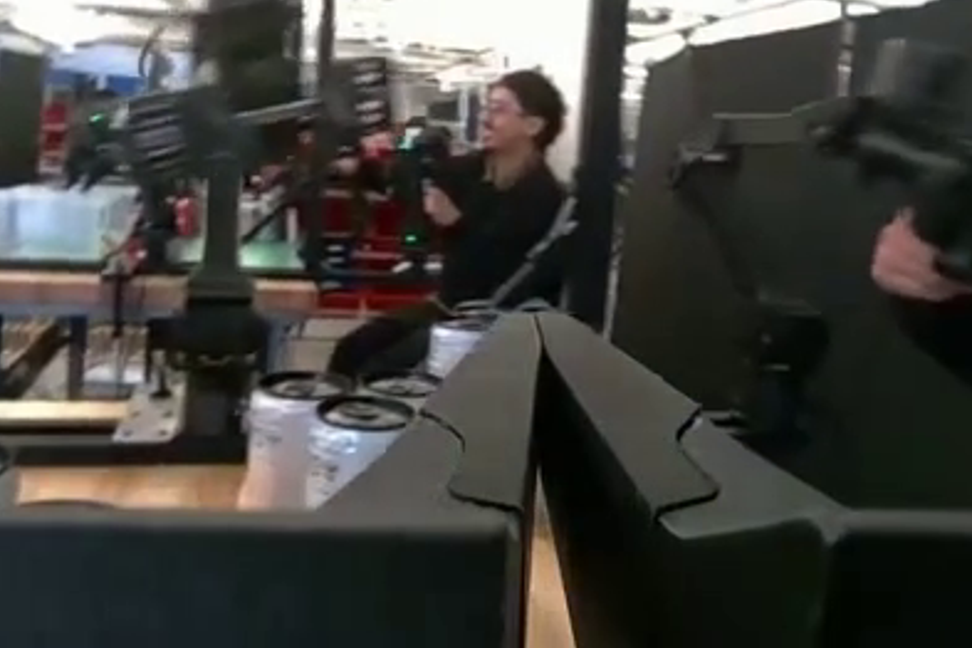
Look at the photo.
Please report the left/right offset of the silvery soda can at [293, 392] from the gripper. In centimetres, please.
It's 11.3 centimetres left.
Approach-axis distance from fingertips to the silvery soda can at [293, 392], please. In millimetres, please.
Still 300 millimetres.
